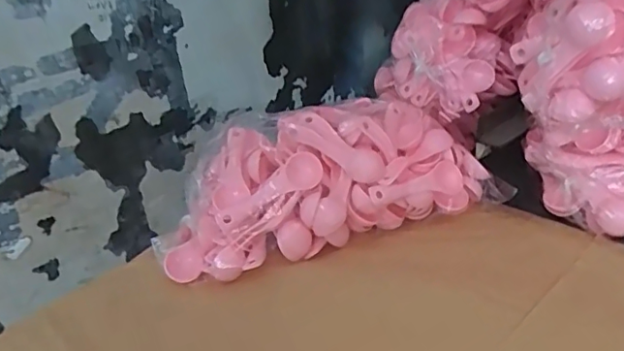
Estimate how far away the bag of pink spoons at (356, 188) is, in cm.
57.5
